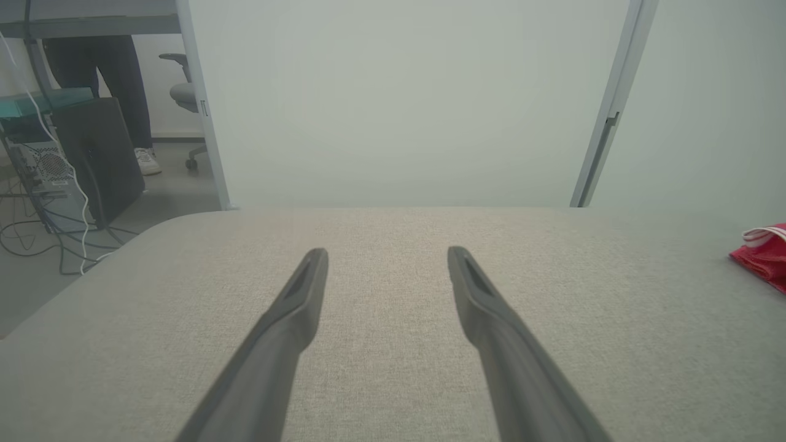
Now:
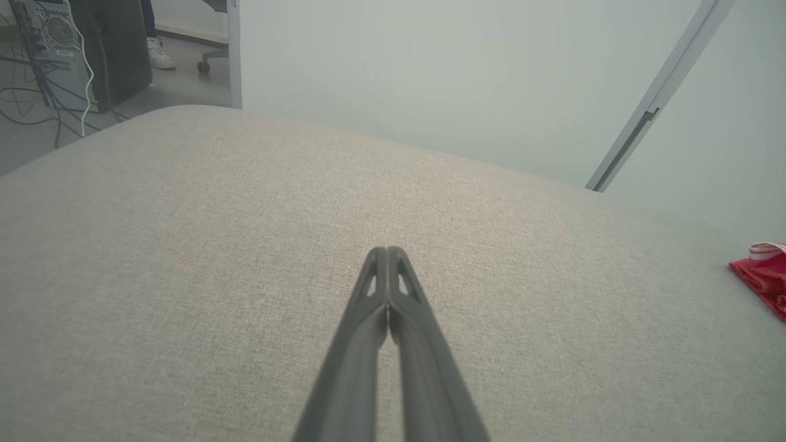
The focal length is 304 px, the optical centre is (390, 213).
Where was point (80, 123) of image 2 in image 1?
[81, 244]
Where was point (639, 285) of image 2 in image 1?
[639, 305]
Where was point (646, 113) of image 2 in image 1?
[608, 119]
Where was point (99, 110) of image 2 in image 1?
[98, 228]
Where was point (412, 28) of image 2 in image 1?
[371, 97]
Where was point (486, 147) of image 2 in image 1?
[468, 184]
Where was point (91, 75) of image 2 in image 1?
[85, 198]
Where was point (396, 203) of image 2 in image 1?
[383, 278]
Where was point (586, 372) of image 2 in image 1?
[602, 421]
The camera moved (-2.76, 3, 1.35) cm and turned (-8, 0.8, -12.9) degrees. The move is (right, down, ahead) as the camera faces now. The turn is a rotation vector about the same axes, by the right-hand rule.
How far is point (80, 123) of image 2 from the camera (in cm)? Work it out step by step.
Match in image 1: (81, 244)
Lens distortion: too large to triangulate
Estimated depth ≈ 96.8 cm
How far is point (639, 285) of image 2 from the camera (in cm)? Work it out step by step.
Match in image 1: (639, 305)
Lens distortion: too large to triangulate
Estimated depth ≈ 29.3 cm
